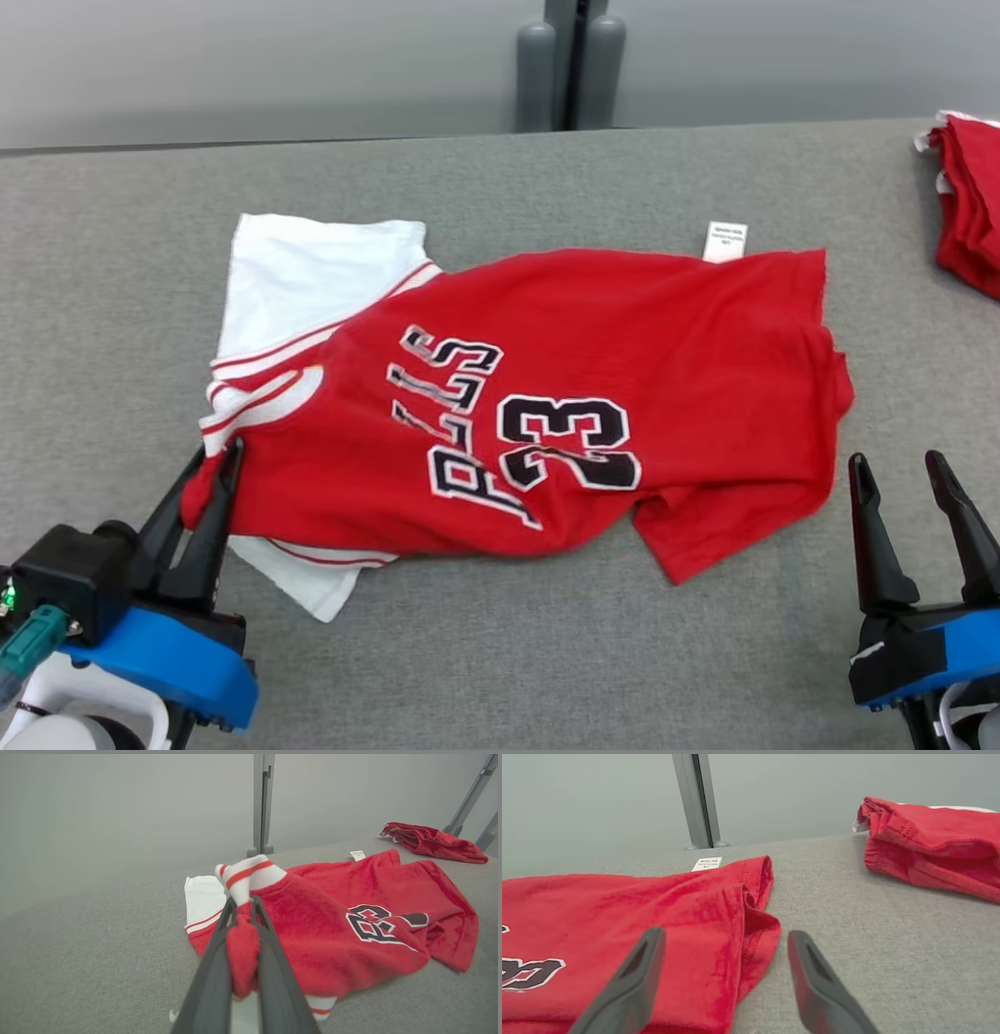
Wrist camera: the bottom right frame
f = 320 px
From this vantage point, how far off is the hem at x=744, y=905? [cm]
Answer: The depth is 19.9 cm.
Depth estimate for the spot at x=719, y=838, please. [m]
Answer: 0.673 m.
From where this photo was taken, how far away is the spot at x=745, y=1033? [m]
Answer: I'd estimate 0.157 m.
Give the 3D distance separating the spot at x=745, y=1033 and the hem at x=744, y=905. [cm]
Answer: roughly 7.8 cm
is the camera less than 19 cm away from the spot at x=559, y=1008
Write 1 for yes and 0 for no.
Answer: 1
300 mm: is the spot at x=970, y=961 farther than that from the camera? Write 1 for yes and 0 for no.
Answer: 0
